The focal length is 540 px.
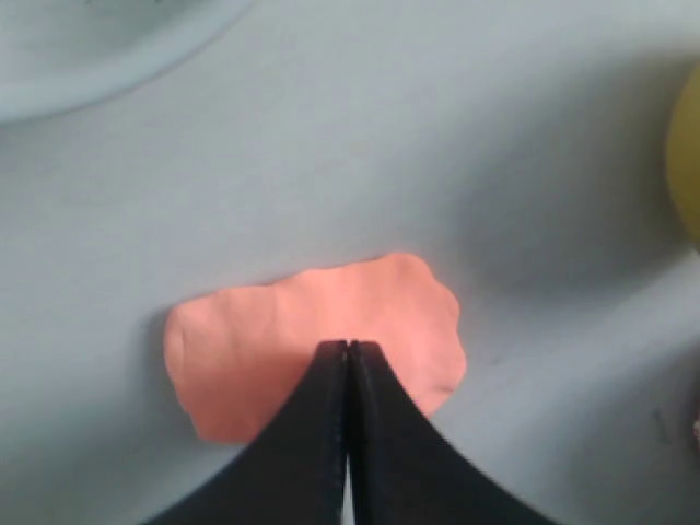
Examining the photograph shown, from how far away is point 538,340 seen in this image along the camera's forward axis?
0.482ft

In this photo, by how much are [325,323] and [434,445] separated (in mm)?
58

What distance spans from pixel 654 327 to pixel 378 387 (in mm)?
96

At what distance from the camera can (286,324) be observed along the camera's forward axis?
0.130 m

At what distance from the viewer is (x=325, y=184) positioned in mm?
134

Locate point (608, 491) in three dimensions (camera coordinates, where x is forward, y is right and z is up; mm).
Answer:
(158, 76, -74)

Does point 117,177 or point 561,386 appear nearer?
point 117,177

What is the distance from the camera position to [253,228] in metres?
0.135

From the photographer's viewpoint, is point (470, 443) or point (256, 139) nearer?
point (256, 139)

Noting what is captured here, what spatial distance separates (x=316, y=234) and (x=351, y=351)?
0.037m

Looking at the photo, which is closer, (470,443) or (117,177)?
(117,177)

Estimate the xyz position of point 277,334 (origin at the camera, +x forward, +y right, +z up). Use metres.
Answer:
(0.130, -0.017, -0.023)

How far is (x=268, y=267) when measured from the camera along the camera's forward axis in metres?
0.137

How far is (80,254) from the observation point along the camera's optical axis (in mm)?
133

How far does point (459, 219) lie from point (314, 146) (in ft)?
0.137

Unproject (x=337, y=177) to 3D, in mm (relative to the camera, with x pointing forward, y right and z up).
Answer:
(134, -3, 15)

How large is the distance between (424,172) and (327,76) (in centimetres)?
3.4

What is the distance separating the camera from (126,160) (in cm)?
12.9

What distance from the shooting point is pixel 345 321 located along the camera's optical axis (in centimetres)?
13.2

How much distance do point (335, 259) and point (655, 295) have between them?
88 millimetres

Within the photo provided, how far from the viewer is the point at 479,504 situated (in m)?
0.062
